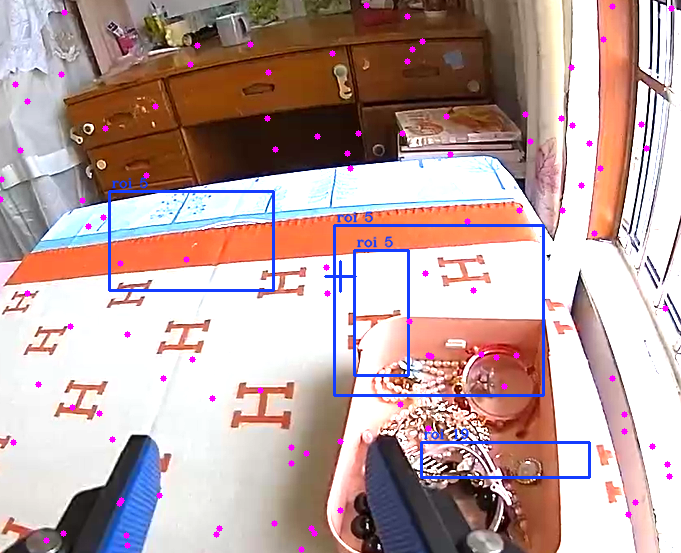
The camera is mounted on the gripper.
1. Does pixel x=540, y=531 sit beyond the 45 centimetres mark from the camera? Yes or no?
No.
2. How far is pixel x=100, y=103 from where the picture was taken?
Its depth is about 124.5 centimetres.
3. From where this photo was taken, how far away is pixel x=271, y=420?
About 35.1 centimetres from the camera.
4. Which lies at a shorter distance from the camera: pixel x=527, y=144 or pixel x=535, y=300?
Pixel x=535, y=300 is in front.
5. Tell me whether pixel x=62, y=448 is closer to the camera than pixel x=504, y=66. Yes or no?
Yes.
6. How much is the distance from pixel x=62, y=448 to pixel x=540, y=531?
My estimate is 36.2 centimetres.
